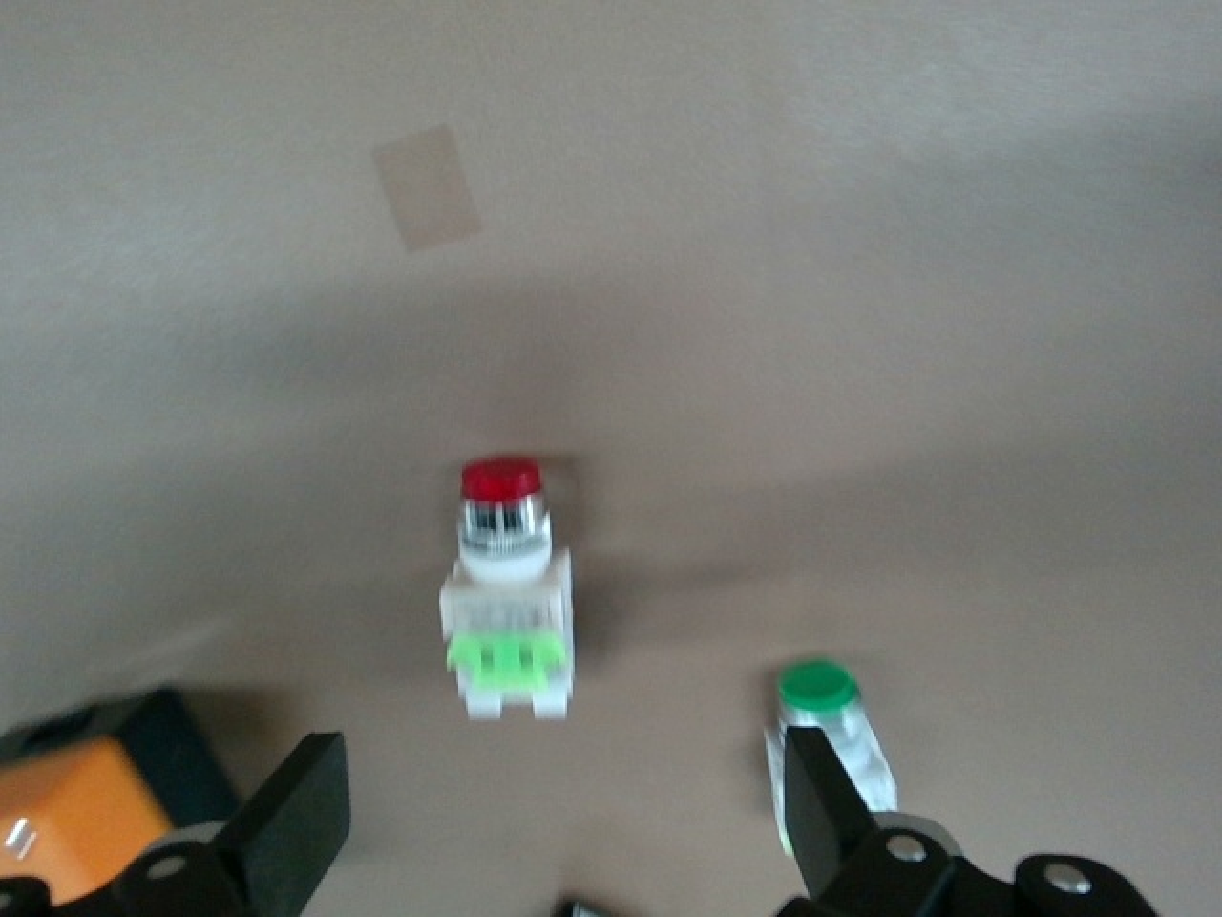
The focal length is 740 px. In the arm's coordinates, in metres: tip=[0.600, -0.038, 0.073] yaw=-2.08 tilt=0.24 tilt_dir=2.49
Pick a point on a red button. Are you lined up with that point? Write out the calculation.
Red button: at (508, 595)
Where the gripper would land: (593, 578)
Error right in the picture: about -0.022 m
Error up in the picture: about 0.007 m (measured parallel to the ground, though from here the point appears below the landing spot)
Picture right, in the arm's axes = (cos(yaw), sin(yaw)) = (cos(-2.08), sin(-2.08)) = (-0.487, -0.873)
Picture up, in the arm's axes = (-sin(yaw), cos(yaw)) = (0.873, -0.487)
Move = error right * picture right + error up * picture up = -0.022 * (-0.487, -0.873) + 0.007 * (0.873, -0.487) = (0.017, 0.016) m
Target = tip + move = (0.600, -0.038) + (0.017, 0.016) = (0.617, -0.022) m
Length of the move = sqrt(0.017^2 + 0.016^2) = 0.023 m
Lined up (within 0.02 m)? 0.023 >= 0.02, so no
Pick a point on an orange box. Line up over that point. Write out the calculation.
Orange box: at (75, 810)
Where the gripper would land: (593, 578)
Error right in the picture: about -0.149 m
Error up in the picture: about -0.049 m
Picture right, in the arm's axes = (cos(yaw), sin(yaw)) = (cos(-2.08), sin(-2.08)) = (-0.487, -0.873)
Picture up, in the arm's axes = (-sin(yaw), cos(yaw)) = (0.873, -0.487)
Move = error right * picture right + error up * picture up = -0.149 * (-0.487, -0.873) + (-0.049) * (0.873, -0.487) = (0.030, 0.154) m
Target = tip + move = (0.600, -0.038) + (0.030, 0.154) = (0.630, 0.116) m
Length of the move = sqrt(0.030^2 + 0.154^2) = 0.157 m
Lined up before the move (within 0.02 m)? 0.157 >= 0.02, so no
